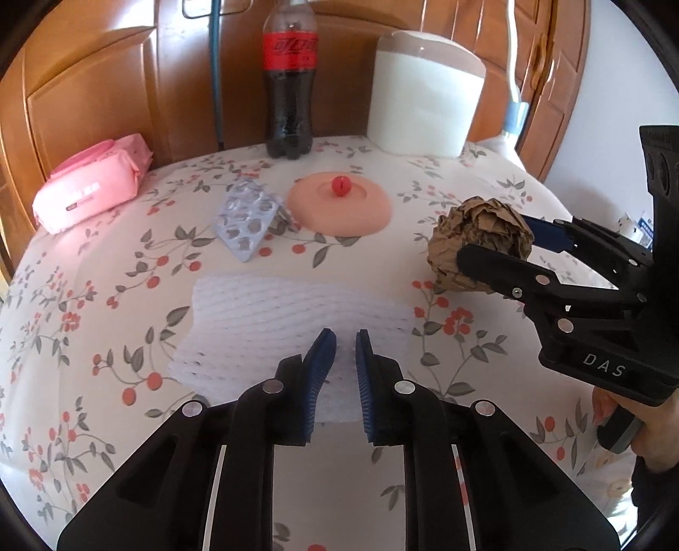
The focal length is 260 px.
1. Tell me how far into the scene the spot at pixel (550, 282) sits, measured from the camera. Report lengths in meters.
0.083 meters
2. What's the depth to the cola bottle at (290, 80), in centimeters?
22.4 centimeters
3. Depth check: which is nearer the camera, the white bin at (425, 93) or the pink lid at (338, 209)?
the pink lid
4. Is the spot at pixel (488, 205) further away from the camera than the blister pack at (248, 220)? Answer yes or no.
no
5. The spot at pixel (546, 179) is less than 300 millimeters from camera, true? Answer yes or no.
no
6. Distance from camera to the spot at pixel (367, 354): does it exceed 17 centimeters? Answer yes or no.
no
